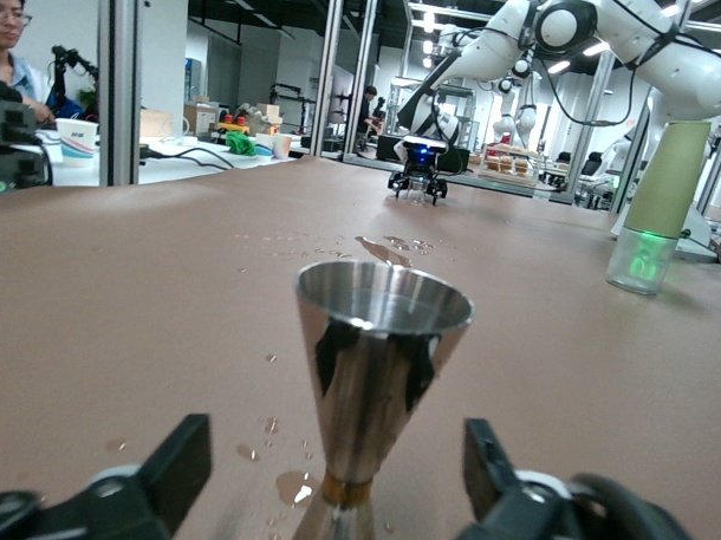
camera distance: the spot at column 314, row 389 less than the spot at column 177, row 277? (yes/no)
Answer:
yes
Need depth of the spot at column 330, row 488 from the camera.
Answer:
about 143 millimetres
Estimate depth: the spot at column 367, row 360.
Answer:
about 110 millimetres
The spot at column 624, row 442 or the spot at column 446, row 472, farther from camera?
Answer:
the spot at column 624, row 442
Give me the depth of the spot at column 673, row 483.
Answer:
about 249 millimetres
